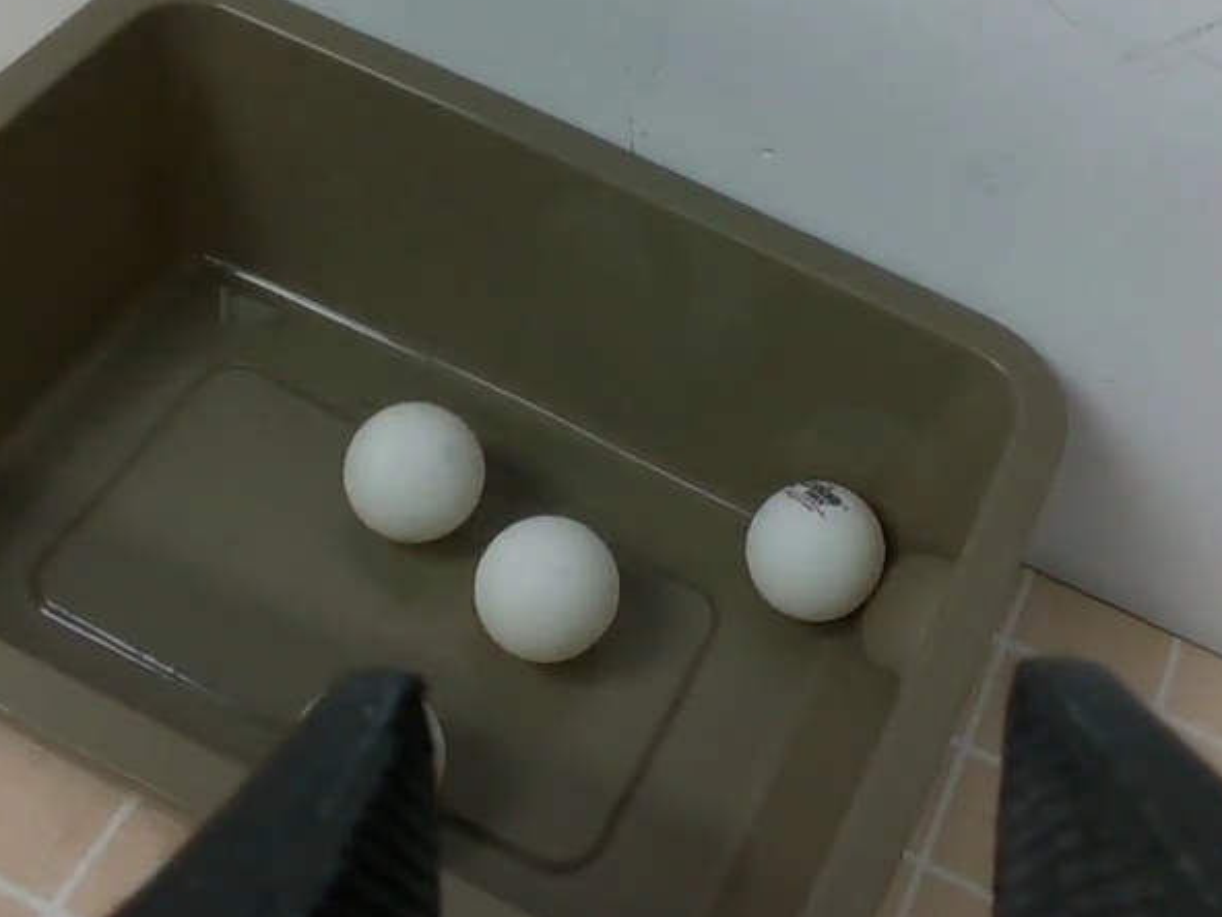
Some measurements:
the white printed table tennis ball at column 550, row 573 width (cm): 3.9
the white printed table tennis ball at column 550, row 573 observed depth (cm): 50.3
